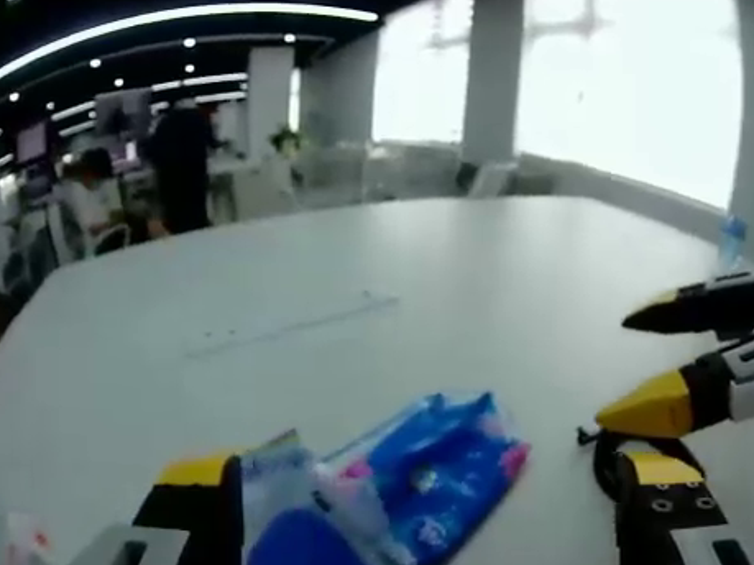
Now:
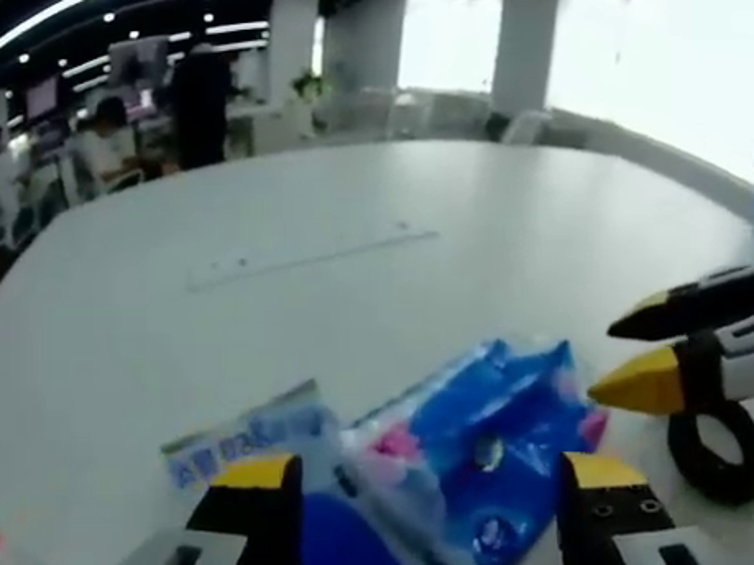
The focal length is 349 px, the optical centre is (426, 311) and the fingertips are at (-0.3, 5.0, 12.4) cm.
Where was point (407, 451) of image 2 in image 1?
[365, 475]
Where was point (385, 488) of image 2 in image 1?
[348, 504]
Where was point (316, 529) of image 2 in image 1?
[296, 535]
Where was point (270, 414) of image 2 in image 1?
[260, 455]
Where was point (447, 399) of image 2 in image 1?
[394, 439]
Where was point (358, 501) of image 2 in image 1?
[331, 515]
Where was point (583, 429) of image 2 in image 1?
[504, 460]
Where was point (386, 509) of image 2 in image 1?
[350, 520]
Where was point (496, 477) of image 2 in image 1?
[428, 494]
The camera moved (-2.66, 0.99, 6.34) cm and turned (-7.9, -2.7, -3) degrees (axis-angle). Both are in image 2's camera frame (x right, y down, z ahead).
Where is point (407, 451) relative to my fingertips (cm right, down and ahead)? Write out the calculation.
Match in image 1: (365, 475)
Lens distortion: too large to triangulate
Depth by eye ≈ 16.3 cm
Right of the camera ≈ -0.9 cm
Down from the camera ≈ 6.9 cm
Offset = (right, down, depth) - fingertips = (-0.9, 6.9, 16.3) - (-0.3, 5.0, 12.4) = (-0.6, 1.9, 3.9) cm
Is that point where the fingertips would close? no
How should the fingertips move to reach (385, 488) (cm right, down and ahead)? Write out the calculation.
Match in image 1: (348, 504)
Lens distortion: too large to triangulate
Depth by eye ≈ 14.4 cm
Right of the camera ≈ -1.9 cm
Down from the camera ≈ 8.1 cm
Offset = (right, down, depth) - fingertips = (-1.9, 8.1, 14.4) - (-0.3, 5.0, 12.4) = (-1.6, 3.1, 2.0) cm
Is that point where the fingertips would close? no
